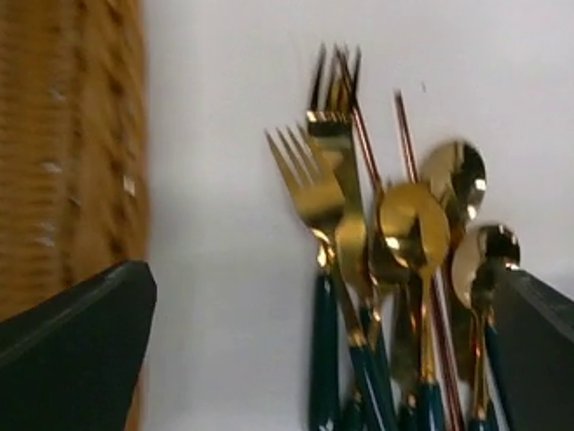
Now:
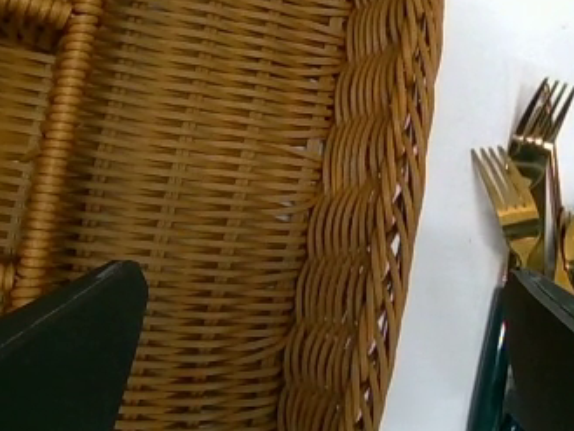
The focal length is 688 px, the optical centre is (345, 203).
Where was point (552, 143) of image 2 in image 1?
[355, 112]
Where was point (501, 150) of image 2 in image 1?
[299, 128]
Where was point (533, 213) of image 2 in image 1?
[335, 194]
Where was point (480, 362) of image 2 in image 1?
[306, 353]
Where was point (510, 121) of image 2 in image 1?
[304, 92]
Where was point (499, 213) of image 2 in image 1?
[297, 199]
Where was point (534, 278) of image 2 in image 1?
on the gripper
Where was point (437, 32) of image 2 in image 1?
[137, 26]
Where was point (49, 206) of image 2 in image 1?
out of view
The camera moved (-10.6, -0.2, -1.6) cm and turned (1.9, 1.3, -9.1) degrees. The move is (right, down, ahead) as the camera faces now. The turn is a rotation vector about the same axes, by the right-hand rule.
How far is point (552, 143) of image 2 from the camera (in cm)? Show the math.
Match in image 1: (355, 112)
Lens distortion: small
Without the rotation = (355, 112) rotated by (-1.9, -1.3, 9.1) degrees = (352, 137)
Disparity in x = 352 − 552 = -200 px
Pixels from centre = 352 − 345 = 7 px
Depth = (focal length × move right − pixels from centre × move ahead) / disparity = (688 × (-10.6) − 7 × (-1.6)) / (-200) = (-7292.8 − (-11.2)) / (-200) = -7281.6 / (-200) = 36.4 cm
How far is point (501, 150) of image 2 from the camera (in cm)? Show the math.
Match in image 1: (299, 128)
Lens distortion: small
Without the rotation = (299, 128) rotated by (-1.9, -1.3, 9.1) degrees = (294, 143)
Disparity in x = 294 − 501 = -207 px
Pixels from centre = 294 − 345 = -51 px
Depth = (focal length × move right − pixels from centre × move ahead) / disparity = (688 × (-10.6) − (-51) × (-1.6)) / (-207) = (-7292.8 − 81.6) / (-207) = -7374.4 / (-207) = 35.6 cm
